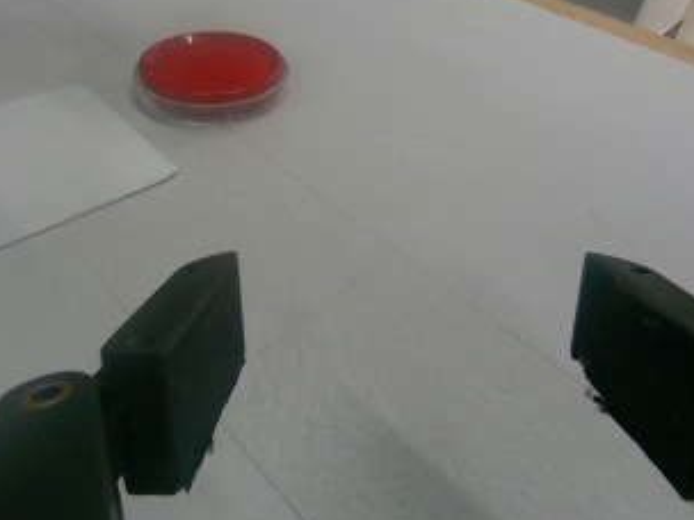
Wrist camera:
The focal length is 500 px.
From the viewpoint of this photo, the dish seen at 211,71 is 10.4 in away.
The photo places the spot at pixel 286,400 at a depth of 6.0 in.
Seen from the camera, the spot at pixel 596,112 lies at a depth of 11.1 in.
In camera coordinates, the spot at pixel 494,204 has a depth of 8.7 in.
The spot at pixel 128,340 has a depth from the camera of 2.7 in.
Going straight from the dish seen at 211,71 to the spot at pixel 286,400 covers 7.4 in.
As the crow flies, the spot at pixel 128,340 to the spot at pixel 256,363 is 3.7 in.
